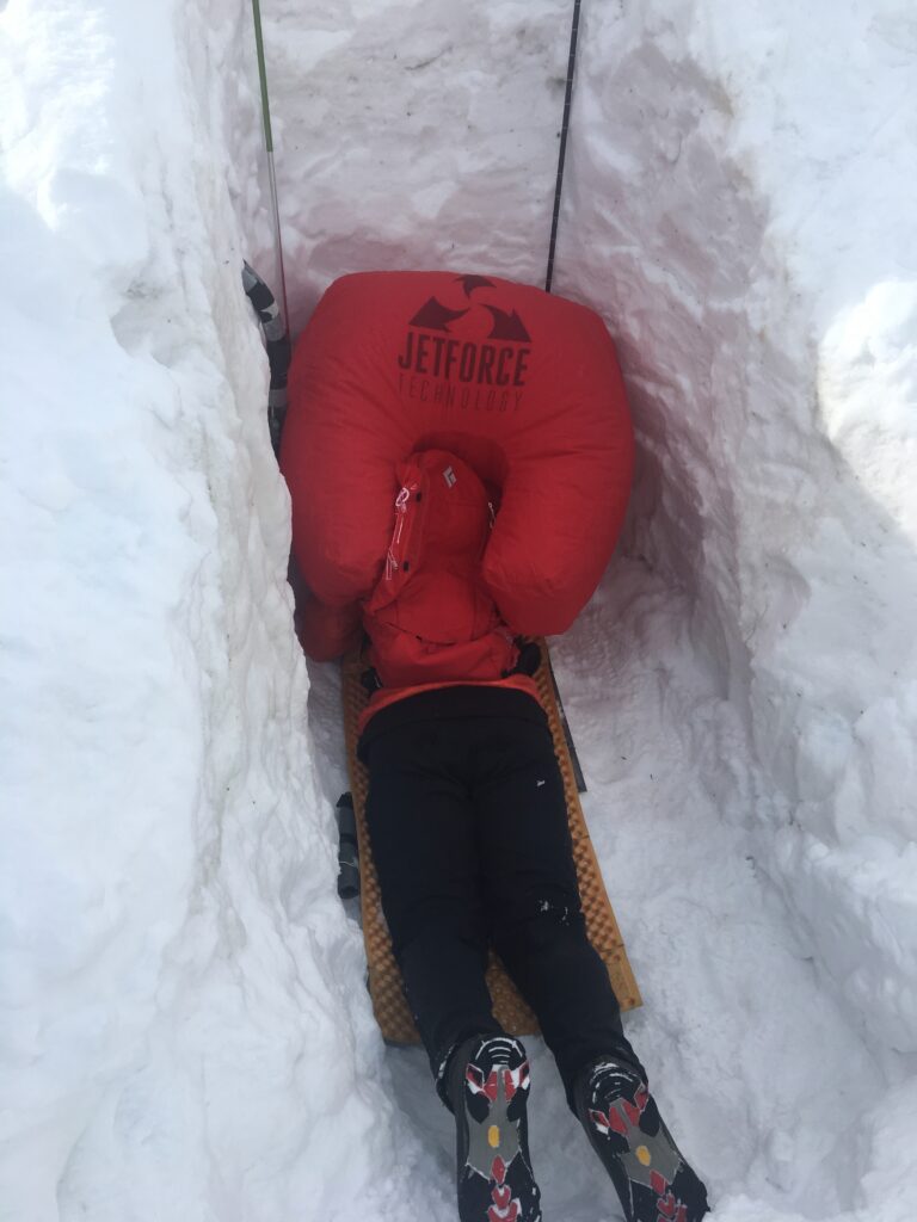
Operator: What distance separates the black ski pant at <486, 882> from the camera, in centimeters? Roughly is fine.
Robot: Close to 278 centimeters.
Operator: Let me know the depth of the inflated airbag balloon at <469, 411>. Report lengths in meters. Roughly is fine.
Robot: 3.16 meters or so.
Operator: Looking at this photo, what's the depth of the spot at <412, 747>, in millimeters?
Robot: 2901 millimeters from the camera.
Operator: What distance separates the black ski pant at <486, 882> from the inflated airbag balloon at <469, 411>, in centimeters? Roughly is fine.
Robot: I'd say 107 centimeters.
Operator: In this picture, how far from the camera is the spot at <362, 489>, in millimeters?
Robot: Somewhere near 3035 millimeters.
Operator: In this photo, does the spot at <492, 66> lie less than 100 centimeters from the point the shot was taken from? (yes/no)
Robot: No
